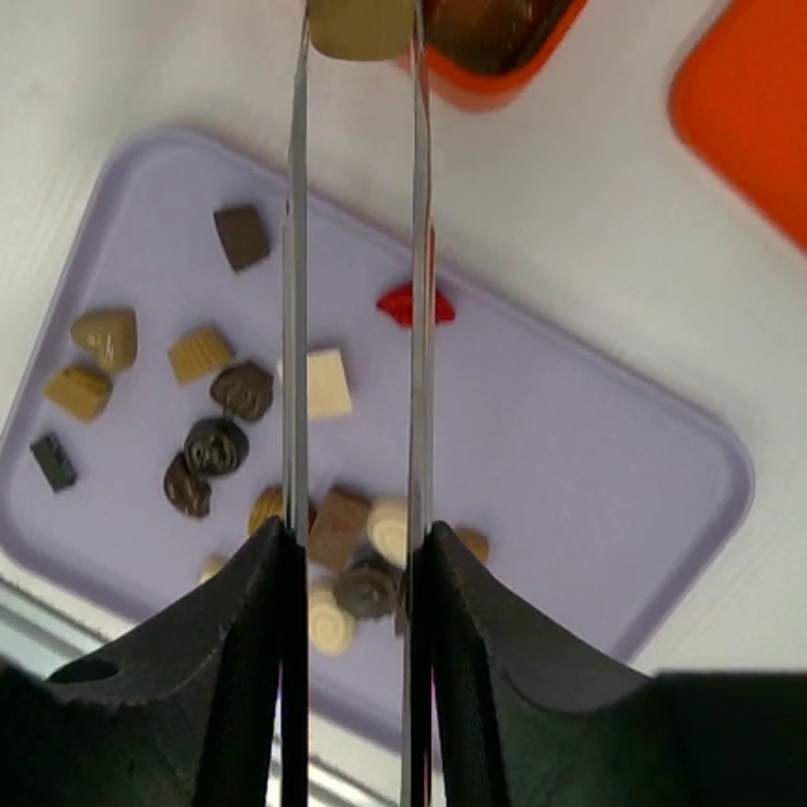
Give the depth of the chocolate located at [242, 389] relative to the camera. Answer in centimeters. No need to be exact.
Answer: 31
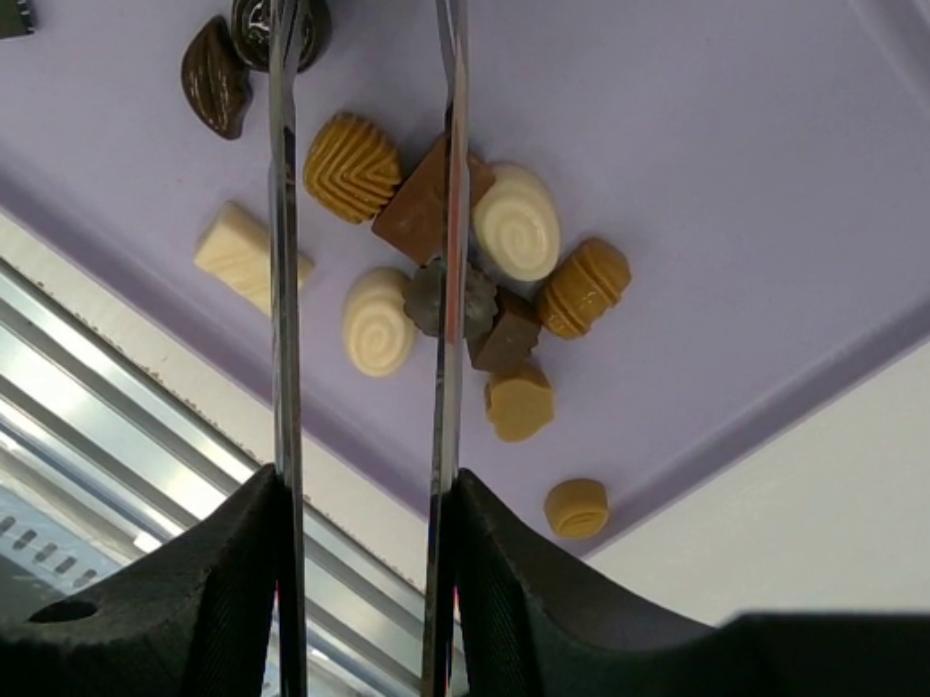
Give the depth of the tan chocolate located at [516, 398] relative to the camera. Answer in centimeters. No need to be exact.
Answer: 25
